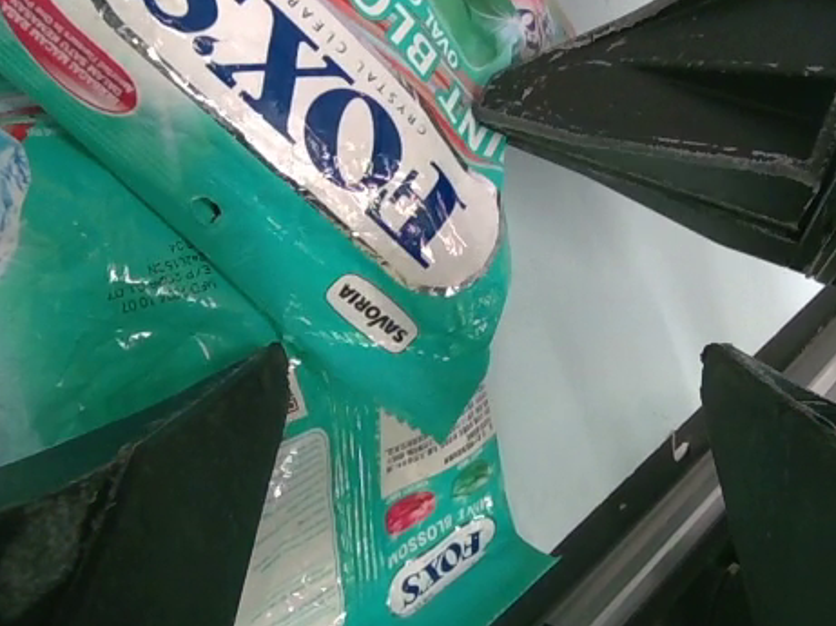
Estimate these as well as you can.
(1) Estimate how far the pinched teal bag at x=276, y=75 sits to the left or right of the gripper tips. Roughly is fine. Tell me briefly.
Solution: Looks like 40 mm to the left.
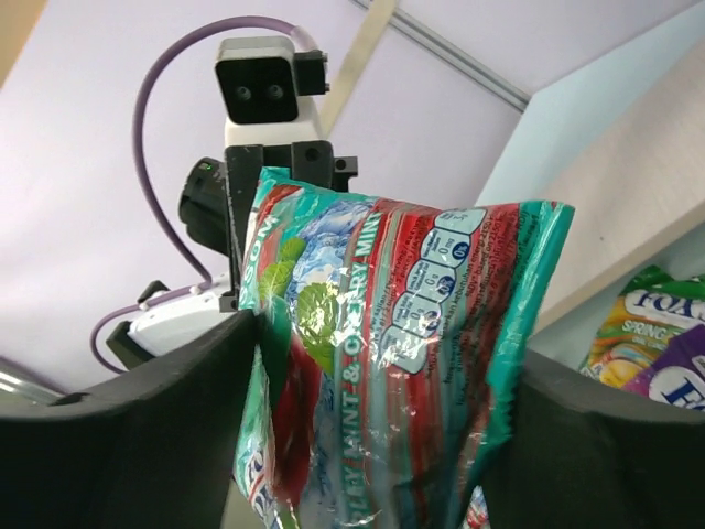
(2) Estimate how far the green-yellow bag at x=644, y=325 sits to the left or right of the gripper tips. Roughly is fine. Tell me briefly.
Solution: Looks like 242 mm to the right.
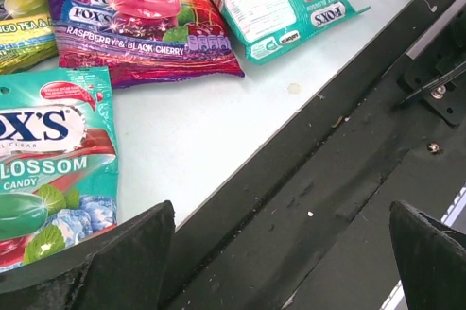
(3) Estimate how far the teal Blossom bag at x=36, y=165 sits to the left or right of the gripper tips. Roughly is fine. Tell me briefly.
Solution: Looks like 157 mm to the left.
